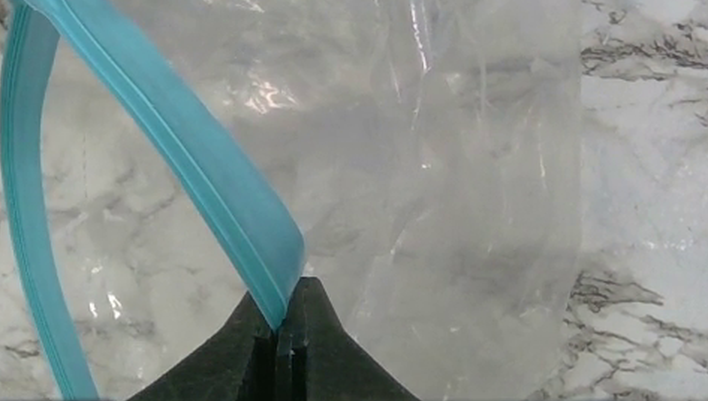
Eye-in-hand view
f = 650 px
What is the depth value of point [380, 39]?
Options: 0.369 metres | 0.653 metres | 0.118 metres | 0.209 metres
0.369 metres
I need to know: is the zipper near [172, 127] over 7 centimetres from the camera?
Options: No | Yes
Yes
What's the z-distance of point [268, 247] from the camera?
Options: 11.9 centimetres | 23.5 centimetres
11.9 centimetres
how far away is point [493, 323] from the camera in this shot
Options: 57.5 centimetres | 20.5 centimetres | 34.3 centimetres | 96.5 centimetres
34.3 centimetres
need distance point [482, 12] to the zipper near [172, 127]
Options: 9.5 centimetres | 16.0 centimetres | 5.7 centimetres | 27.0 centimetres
27.0 centimetres
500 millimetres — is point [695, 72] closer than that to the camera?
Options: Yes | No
Yes
